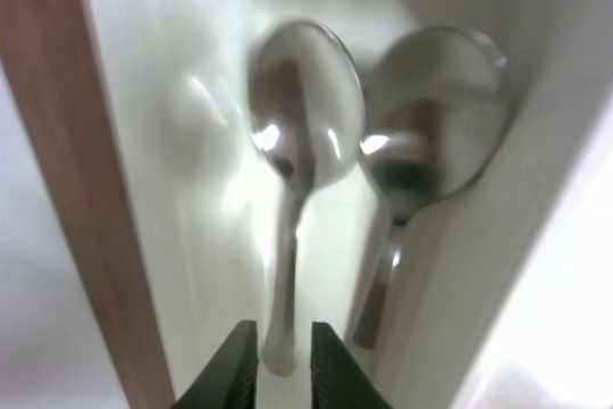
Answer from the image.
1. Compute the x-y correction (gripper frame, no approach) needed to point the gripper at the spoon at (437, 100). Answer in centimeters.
right by 4.8 centimeters and up by 5.3 centimeters
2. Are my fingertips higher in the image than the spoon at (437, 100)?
no
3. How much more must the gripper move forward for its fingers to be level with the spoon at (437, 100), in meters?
0.043 meters
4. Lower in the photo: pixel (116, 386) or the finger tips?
pixel (116, 386)
